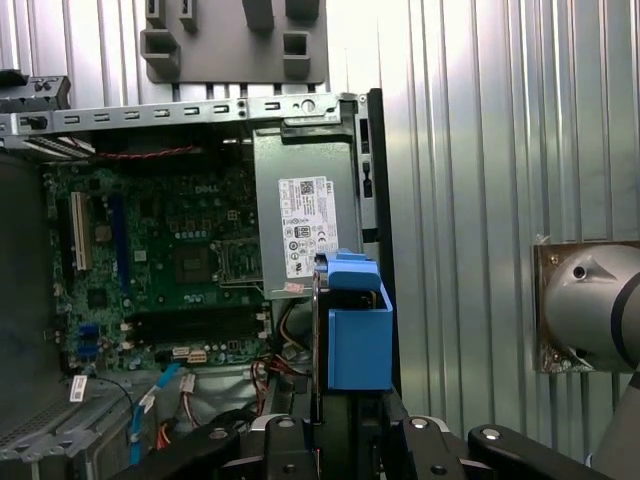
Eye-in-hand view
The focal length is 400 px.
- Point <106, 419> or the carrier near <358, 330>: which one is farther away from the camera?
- point <106, 419>
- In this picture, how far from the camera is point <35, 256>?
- 17 in
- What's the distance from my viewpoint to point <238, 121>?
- 12 in
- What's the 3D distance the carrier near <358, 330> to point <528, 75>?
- 19 in
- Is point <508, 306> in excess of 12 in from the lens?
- yes
